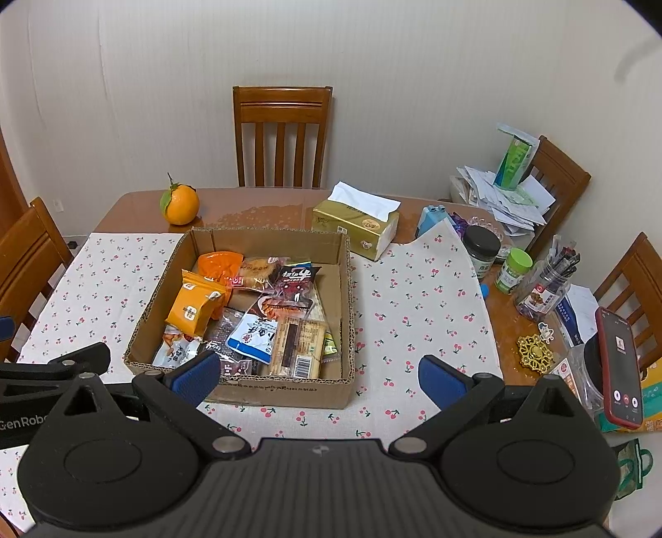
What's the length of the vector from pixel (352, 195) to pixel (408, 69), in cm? 84.7 centimetres.
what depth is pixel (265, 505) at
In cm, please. 4.0 centimetres.
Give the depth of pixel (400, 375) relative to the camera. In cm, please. 38.8 centimetres.
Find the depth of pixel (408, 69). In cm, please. 97.4 centimetres.
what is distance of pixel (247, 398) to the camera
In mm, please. 327 millimetres.
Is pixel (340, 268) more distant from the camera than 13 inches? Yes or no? Yes.
